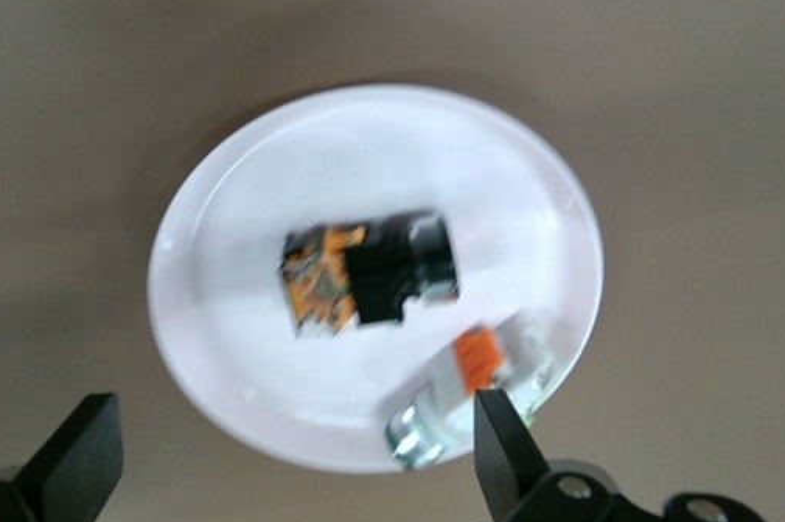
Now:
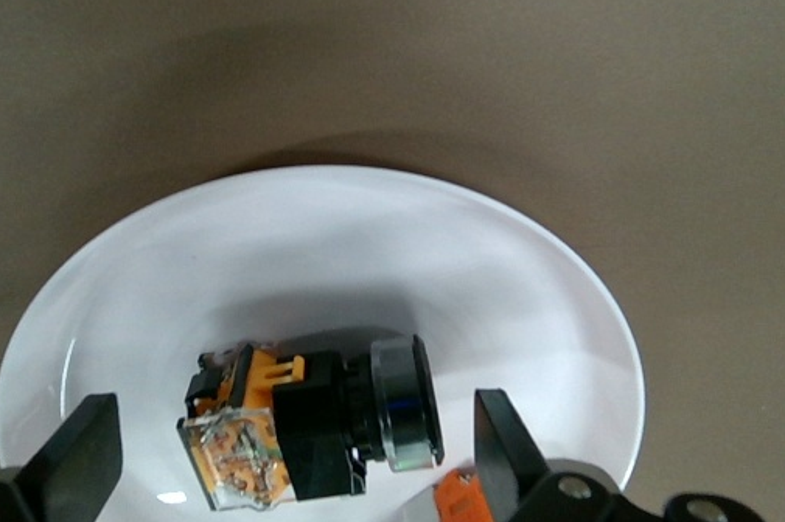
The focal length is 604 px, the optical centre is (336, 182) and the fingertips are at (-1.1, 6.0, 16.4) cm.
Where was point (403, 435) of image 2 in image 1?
[434, 275]
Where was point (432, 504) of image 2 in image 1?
[452, 354]
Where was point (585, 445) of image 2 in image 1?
[563, 309]
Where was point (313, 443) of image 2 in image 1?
[371, 282]
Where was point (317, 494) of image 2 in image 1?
[374, 319]
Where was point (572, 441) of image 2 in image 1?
[554, 307]
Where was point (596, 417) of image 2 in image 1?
[570, 286]
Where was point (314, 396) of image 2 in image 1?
[371, 252]
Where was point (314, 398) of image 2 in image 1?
[371, 253]
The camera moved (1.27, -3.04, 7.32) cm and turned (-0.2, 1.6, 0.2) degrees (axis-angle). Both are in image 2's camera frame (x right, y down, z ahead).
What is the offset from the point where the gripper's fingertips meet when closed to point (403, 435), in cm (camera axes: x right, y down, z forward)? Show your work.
Match in image 1: (434, 275)
Lens distortion: small
Without the rotation = (434, 275) rotated by (0.2, -1.6, -0.2) degrees = (417, 272)
Shift in y = 272 − 435 = -163 px
Pixels from centre = 272 − 182 = 90 px
Depth = (focal length × move down − pixels from centre × move ahead) ÷ shift = (604 × (-3.04) − 90 × 7.32) ÷ (-163) = (-1836.16 − 658.8) ÷ (-163) = -2494.96 ÷ (-163) = 15.3 cm
Right of the camera = (x − centre x) × depth ÷ focal length = (403 − 336) × 15.3 ÷ 604 = 1.7 cm
Down from the camera = (y − centre y) × depth ÷ focal length = (435 − 182) × 15.3 ÷ 604 = 6.4 cm
From the fingertips = (right, down, depth) − fingertips = (1.7, 6.4, 15.3) − (-1.1, 6.0, 16.4) = (2.8, 0.4, -1.1) cm
If I closed now, would that point be between the fingertips? maybe
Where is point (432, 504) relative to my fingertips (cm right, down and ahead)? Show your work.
Match in image 1: (452, 354)
Lens distortion: small
Without the rotation = (452, 354) rotated by (0.2, -1.6, -0.2) degrees = (435, 351)
Shift in y = 351 − 504 = -153 px
Pixels from centre = 351 − 182 = 169 px
Depth = (focal length × move down − pixels from centre × move ahead) ÷ shift = (604 × (-3.04) − 169 × 7.32) ÷ (-153) = (-1836.16 − 1237.08) ÷ (-153) = -3073.24 ÷ (-153) = 20.1 cm
Right of the camera = (x − centre x) × depth ÷ focal length = (432 − 336) × 20.1 ÷ 604 = 3.2 cm
Down from the camera = (y − centre y) × depth ÷ focal length = (504 − 182) × 20.1 ÷ 604 = 10.7 cm
From the fingertips = (right, down, depth) − fingertips = (3.2, 10.7, 20.1) − (-1.1, 6.0, 16.4) = (4.3, 4.7, 3.7) cm
If I closed now, would that point be between the fingertips? no
